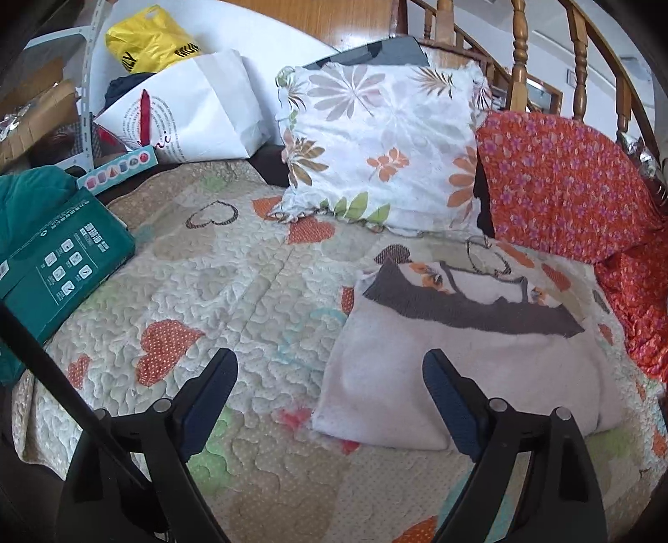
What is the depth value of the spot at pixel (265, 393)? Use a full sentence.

The distance from the camera to the spot at pixel (265, 393) is 21.7 centimeters.

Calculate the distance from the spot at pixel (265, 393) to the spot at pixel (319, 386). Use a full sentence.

distance from the spot at pixel (265, 393) to the spot at pixel (319, 386) is roughly 5.2 centimeters

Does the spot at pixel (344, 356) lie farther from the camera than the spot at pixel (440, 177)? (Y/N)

N.

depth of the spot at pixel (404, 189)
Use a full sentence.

The spot at pixel (404, 189) lies at roughly 43.9 centimeters from the camera.

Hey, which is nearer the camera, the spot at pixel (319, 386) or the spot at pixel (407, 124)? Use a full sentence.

In the comparison between the spot at pixel (319, 386) and the spot at pixel (407, 124), the closer to the camera is the spot at pixel (319, 386).

